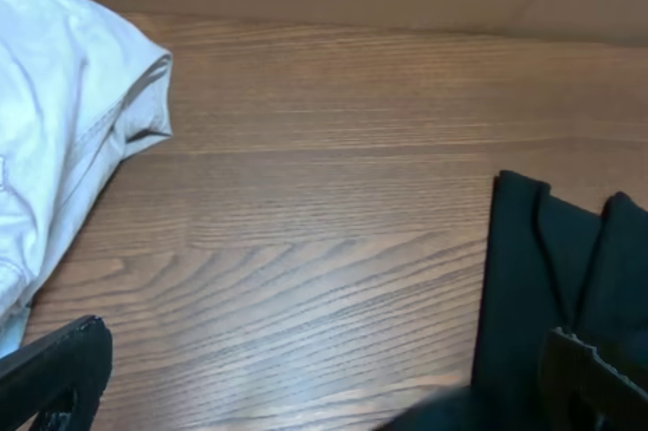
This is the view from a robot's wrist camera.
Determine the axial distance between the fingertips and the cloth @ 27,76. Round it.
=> 22 cm
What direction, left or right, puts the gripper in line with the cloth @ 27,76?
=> left
